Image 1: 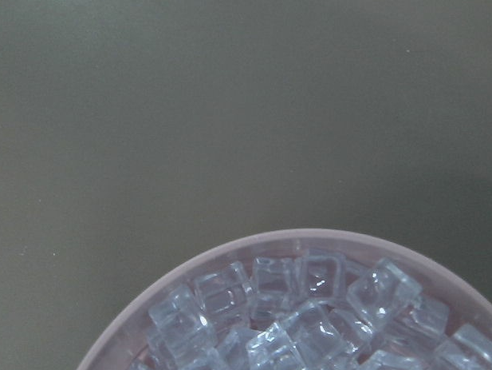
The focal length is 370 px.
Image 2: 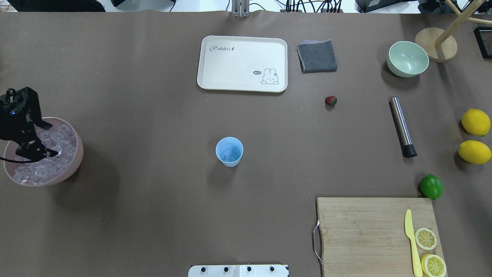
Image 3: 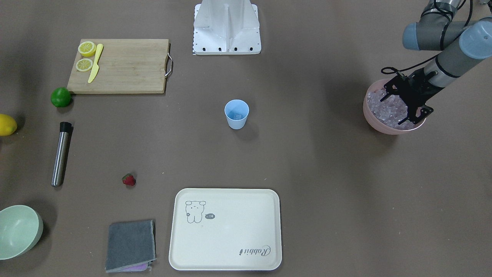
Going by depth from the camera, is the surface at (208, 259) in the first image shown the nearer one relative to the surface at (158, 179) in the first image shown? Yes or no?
yes

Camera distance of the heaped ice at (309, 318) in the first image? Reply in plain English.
The heaped ice at (309, 318) in the first image is at a depth of 17.6 centimetres.

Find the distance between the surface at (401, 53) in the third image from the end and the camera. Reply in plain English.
The distance between the camera and the surface at (401, 53) in the third image from the end comes out to 27.0 centimetres.

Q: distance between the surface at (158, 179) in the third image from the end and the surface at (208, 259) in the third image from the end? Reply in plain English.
Straight-line distance, the surface at (158, 179) in the third image from the end to the surface at (208, 259) in the third image from the end: 10.6 centimetres.

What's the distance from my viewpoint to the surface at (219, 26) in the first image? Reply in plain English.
The surface at (219, 26) in the first image has a depth from the camera of 26.6 centimetres.

